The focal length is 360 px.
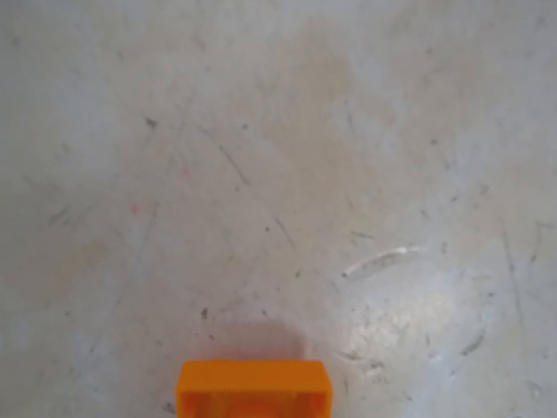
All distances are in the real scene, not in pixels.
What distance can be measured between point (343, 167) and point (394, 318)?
0.033 m

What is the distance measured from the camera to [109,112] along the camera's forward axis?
65 millimetres

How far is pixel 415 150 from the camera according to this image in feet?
0.236

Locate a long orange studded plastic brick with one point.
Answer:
(254, 383)

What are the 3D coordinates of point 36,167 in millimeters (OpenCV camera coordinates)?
(-46, -7, 65)

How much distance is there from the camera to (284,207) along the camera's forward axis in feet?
0.234

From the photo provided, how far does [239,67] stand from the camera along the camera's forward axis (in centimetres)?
6.6

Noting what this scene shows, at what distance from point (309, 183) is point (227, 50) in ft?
0.087

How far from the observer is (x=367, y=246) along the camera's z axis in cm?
7.4

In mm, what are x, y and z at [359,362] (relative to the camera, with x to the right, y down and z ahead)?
(18, 33, 79)

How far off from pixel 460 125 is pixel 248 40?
4.1 cm

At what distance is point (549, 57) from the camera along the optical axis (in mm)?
71

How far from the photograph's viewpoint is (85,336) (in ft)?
0.234

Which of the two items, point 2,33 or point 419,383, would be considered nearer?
point 2,33

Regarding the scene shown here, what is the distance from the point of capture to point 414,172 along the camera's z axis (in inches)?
2.86
